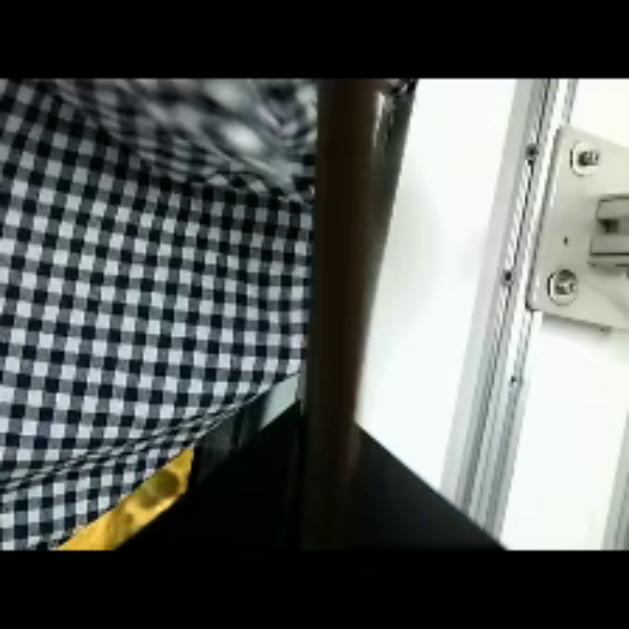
Operator: What's the depth of the point at 268,341 in this frame?
Robot: 30.5 centimetres
Operator: What is the direct line distance between the point at 74,380 and the point at 26,329?
Robot: 2.8 centimetres
Operator: How far does the point at 74,380 lie from the point of view of this shot?
Robot: 27.7 centimetres
Operator: Please tell me the depth of the point at 464,349 as seen from the camera.
Robot: 36.3 centimetres
Operator: How far away from the viewer does the point at 596,197 sit?
Robot: 36.6 centimetres
Operator: Checking: how far is the point at 26,329 from my camera right now?
Robot: 26.8 centimetres
Operator: distance the point at 464,349 and the point at 268,341
Robot: 11.9 centimetres
Operator: depth of the point at 464,293
Robot: 36.0 centimetres
